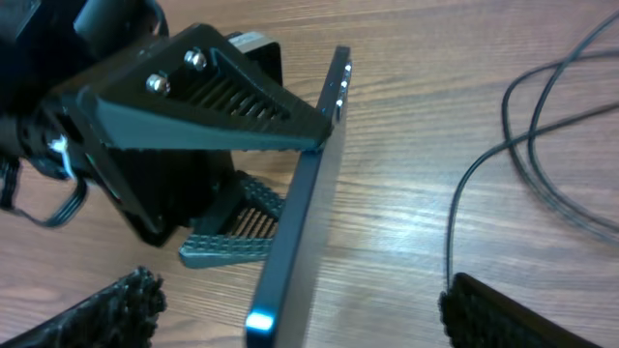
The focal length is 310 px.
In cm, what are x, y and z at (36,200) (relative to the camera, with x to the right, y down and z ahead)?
(-37.6, 3.9, 43.2)

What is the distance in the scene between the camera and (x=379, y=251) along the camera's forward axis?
0.302m

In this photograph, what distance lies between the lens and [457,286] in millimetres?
89

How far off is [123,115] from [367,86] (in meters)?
0.298

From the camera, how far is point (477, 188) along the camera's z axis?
298 mm

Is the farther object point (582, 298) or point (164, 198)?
point (582, 298)

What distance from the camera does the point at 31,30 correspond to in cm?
15.4

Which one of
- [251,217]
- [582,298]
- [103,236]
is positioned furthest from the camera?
[103,236]

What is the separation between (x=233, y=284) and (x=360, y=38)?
32.0 cm

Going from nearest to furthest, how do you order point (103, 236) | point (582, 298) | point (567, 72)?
point (582, 298) < point (567, 72) < point (103, 236)

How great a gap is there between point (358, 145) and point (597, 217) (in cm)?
21.8

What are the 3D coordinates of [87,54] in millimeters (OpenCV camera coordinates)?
(-126, -68, 179)

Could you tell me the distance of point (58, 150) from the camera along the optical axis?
5.93 inches

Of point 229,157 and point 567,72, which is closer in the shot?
point 229,157

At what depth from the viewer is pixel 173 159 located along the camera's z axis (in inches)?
6.15

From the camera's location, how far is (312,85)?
0.378 metres

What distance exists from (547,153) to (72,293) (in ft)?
1.769

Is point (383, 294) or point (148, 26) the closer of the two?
point (148, 26)

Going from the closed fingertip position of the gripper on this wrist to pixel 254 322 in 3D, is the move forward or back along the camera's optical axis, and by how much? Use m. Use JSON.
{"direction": "back", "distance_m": 0.021}

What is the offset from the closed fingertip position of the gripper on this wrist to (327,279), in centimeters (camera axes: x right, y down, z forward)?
(2.1, 7.0, 21.1)

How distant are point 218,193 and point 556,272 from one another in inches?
11.19

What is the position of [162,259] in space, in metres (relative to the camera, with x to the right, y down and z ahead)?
(-0.164, 0.099, 0.356)

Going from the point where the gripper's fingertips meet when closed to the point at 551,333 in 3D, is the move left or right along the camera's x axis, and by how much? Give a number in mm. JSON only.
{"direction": "right", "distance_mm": 47}

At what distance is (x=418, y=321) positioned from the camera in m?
0.277

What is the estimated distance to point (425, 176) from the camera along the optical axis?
0.313 metres

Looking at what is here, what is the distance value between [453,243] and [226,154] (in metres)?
0.221

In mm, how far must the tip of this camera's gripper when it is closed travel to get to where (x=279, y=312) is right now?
20
